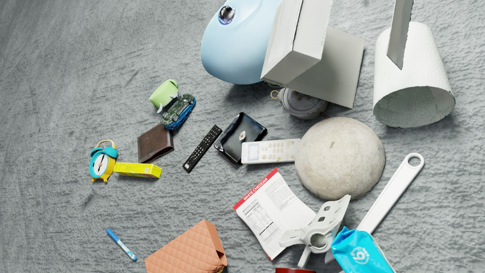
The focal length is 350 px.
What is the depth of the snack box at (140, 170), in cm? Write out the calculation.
Edges: (114, 168), (161, 171)
Physical size ≈ 13.3 cm
Size in pixels = √((161 - 114)² + (171 - 168)²) = 47 px
Depth = focal length · physical size / size in pixels = 350 · 13.3 / 47 = 99.0 cm
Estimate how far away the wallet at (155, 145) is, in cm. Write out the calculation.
Edges: (137, 151), (171, 134)
Physical size ≈ 10.8 cm
Size in pixels = √((171 - 137)² + (151 - 134)²) = 38 px
Depth = focal length · physical size / size in pixels = 350 · 10.8 / 38 = 99.5 cm
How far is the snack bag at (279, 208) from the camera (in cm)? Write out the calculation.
Edges: (241, 198), (285, 248)
Physical size ≈ 13.7 cm
Size in pixels = √((285 - 241)² + (248 - 198)²) = 67 px
Depth = focal length · physical size / size in pixels = 350 · 13.7 / 67 = 71.6 cm
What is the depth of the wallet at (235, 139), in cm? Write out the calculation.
Edges: (255, 120), (225, 156)
Physical size ≈ 11.4 cm
Size in pixels = √((255 - 225)² + (156 - 120)²) = 47 px
Depth = focal length · physical size / size in pixels = 350 · 11.4 / 47 = 84.9 cm
